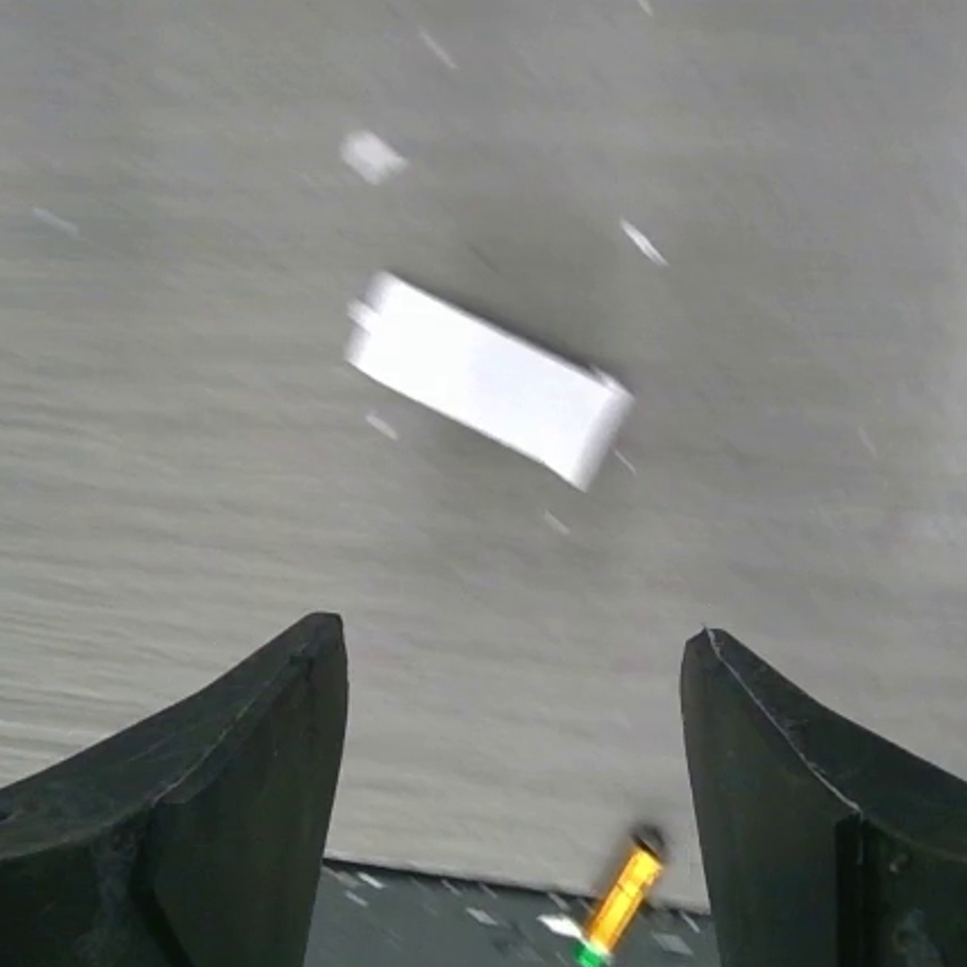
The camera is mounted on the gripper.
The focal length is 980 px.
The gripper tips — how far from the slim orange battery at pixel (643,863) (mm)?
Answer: 138
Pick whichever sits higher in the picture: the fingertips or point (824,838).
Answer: the fingertips
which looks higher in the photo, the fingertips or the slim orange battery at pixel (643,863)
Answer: the fingertips
